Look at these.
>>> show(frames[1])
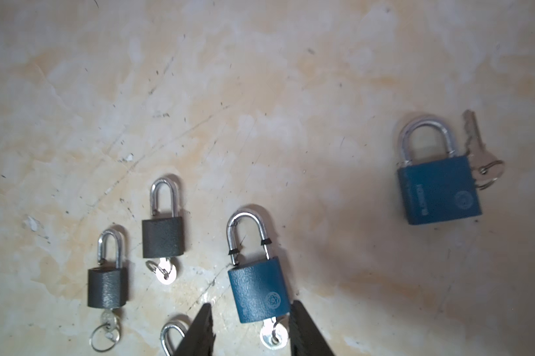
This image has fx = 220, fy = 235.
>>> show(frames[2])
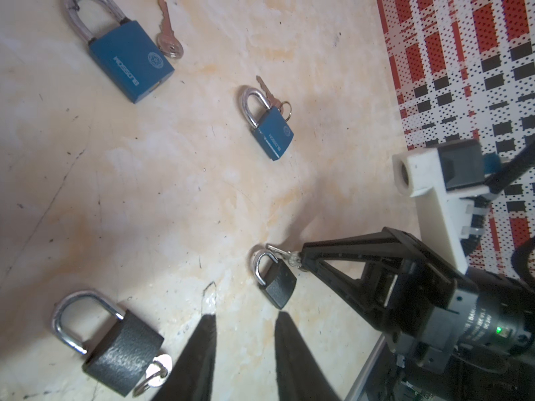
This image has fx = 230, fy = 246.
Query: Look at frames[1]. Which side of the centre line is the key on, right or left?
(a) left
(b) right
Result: (b) right
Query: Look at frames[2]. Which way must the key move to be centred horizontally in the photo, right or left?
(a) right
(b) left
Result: (a) right
